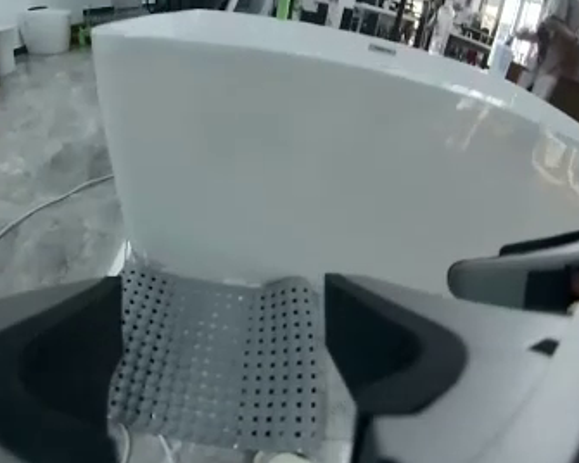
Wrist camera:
the spot at pixel x=135, y=164 z-depth - 420 millimeters
viewer distance to the tub at x=339, y=161 - 418 millimeters
measured depth of the mat at x=203, y=375 - 507 millimeters
the spot at pixel x=260, y=215 distance from viewpoint - 503 millimeters
the spot at pixel x=0, y=161 depth from viewpoint - 627 millimeters
